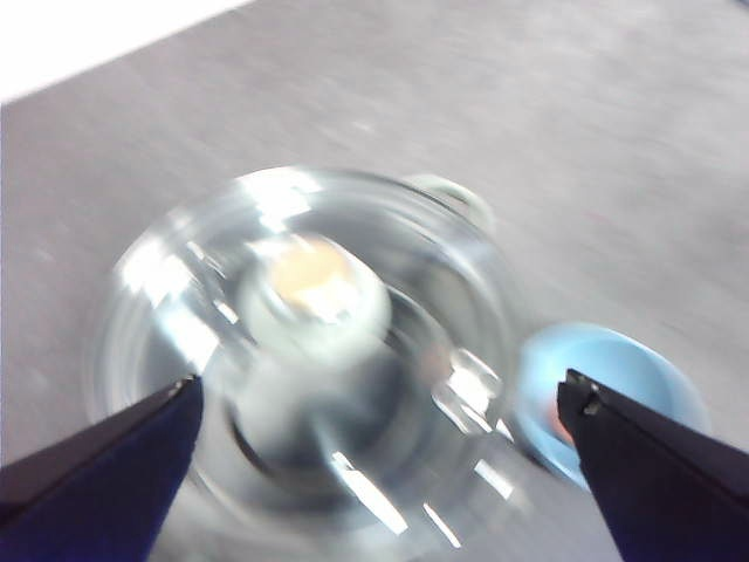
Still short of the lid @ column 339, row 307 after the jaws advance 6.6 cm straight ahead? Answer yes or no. yes
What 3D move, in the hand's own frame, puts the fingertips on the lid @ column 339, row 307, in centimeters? left: 2.3 cm / down: 3.4 cm / forward: 13.9 cm
